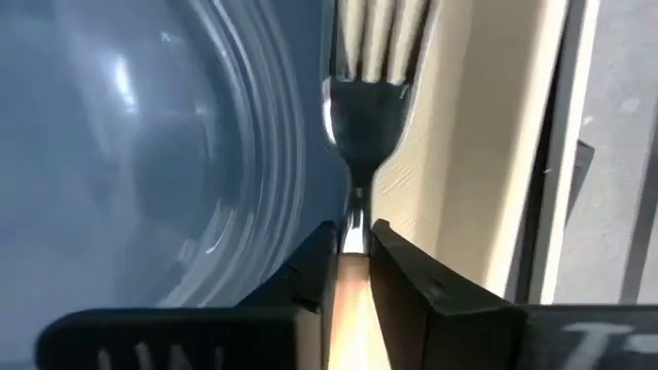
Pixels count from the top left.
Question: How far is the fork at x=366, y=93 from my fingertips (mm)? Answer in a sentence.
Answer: It measures 47 millimetres.

